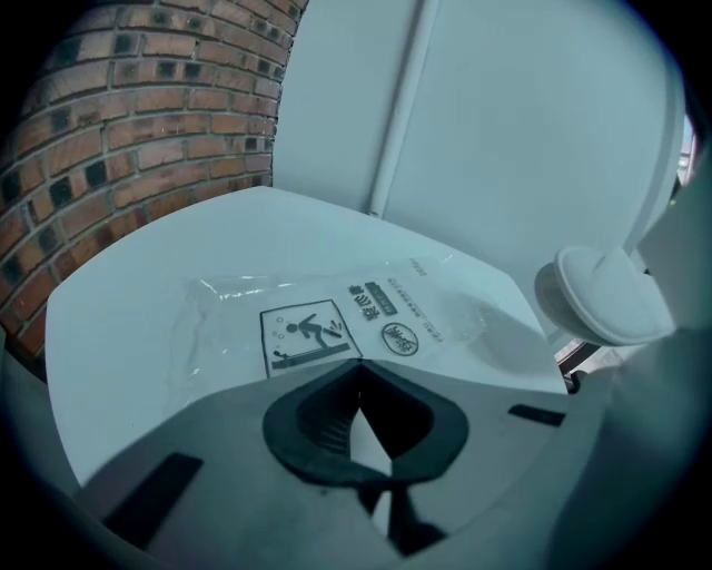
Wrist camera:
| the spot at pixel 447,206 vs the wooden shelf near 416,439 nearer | Can't see any wooden shelf |
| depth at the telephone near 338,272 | Telephone not found |
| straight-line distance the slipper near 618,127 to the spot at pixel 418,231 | Not in the image |
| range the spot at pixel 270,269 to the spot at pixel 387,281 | 15.3 cm |
